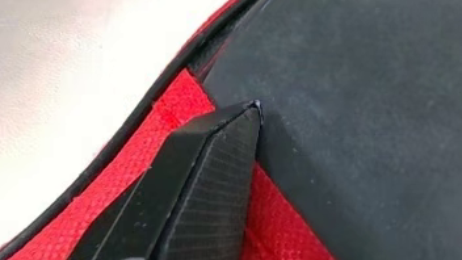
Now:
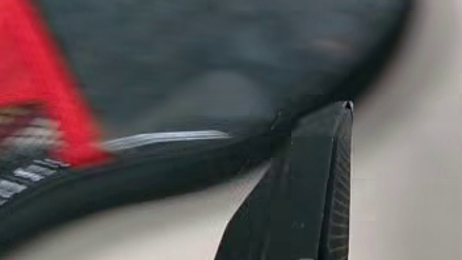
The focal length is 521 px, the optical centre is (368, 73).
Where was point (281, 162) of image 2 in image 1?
on the gripper
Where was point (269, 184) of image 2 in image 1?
on the gripper
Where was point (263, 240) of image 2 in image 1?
on the gripper
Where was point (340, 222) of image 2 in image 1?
on the gripper
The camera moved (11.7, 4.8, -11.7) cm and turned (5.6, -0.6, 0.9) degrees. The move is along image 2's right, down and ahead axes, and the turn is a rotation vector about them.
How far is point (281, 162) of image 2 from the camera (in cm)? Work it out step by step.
In image 1: it moves with the camera, so can't triangulate
Depth ≈ 7.4 cm
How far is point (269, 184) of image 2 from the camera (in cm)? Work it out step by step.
In image 1: it moves with the camera, so can't triangulate
Depth ≈ 7.0 cm
